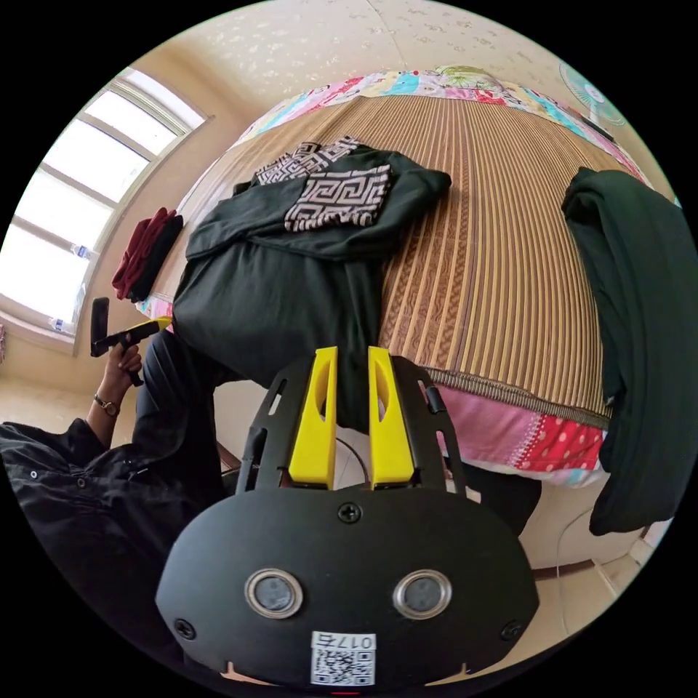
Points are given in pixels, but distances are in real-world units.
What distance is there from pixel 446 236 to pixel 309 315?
6.68 inches

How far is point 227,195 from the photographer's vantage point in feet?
1.315

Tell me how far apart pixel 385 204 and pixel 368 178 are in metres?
0.061

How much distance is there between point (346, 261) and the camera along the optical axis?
20.2cm

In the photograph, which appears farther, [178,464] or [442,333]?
[178,464]

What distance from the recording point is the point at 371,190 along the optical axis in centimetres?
20.8

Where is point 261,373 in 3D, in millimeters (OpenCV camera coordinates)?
(-110, 20, 240)

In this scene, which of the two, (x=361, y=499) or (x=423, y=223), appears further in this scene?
(x=423, y=223)

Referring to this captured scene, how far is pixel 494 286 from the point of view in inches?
6.09

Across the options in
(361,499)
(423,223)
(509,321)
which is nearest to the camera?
(361,499)

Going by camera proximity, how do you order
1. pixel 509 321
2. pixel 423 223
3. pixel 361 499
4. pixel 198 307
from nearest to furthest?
1. pixel 361 499
2. pixel 509 321
3. pixel 423 223
4. pixel 198 307

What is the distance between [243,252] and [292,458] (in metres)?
0.318

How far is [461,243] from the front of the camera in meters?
0.174

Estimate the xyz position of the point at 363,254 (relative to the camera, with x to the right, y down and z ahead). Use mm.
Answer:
(13, -105, 194)

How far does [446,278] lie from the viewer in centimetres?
17.3

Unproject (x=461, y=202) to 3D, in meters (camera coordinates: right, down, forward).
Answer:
(0.134, -0.185, 0.182)

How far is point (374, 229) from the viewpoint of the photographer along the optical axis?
0.183 meters

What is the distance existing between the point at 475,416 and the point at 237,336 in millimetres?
281

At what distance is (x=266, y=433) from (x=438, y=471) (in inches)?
2.55

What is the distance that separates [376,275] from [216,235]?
1.004ft

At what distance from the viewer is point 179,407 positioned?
0.360m

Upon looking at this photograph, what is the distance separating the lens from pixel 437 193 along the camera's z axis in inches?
7.06
